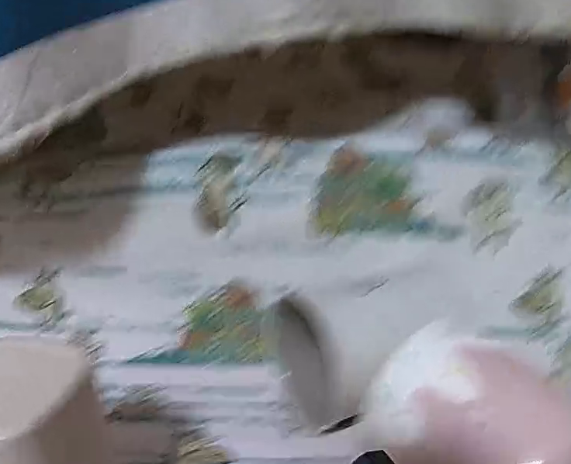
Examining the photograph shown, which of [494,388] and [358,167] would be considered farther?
[358,167]

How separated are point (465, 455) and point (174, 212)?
0.242 meters

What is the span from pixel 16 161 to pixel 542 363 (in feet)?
1.434

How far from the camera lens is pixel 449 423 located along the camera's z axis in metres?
0.177

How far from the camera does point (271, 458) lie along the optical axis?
0.244 meters

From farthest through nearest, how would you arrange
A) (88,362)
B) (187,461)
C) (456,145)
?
(456,145)
(187,461)
(88,362)

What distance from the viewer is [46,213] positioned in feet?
1.067

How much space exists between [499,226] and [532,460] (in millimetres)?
207

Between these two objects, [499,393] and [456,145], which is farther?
[456,145]

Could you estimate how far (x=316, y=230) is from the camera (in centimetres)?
33.0

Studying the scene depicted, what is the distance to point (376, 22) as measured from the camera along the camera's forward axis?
0.281m

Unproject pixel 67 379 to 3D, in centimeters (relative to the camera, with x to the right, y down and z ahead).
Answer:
(-7.5, 5.1, 14.8)

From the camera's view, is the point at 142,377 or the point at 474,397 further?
the point at 142,377

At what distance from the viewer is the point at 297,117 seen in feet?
1.259

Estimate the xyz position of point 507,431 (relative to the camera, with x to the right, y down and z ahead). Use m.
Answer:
(0.092, 0.070, 0.161)

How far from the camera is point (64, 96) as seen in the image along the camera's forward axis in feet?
0.766

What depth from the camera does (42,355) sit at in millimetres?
162

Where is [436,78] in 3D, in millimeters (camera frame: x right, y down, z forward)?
(158, -155, 449)

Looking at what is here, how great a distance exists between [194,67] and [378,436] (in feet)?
1.243

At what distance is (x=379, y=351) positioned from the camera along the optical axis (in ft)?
0.803

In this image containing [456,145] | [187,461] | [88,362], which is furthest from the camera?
[456,145]

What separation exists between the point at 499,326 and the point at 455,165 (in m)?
0.121

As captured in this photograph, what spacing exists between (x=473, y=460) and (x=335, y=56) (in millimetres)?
385
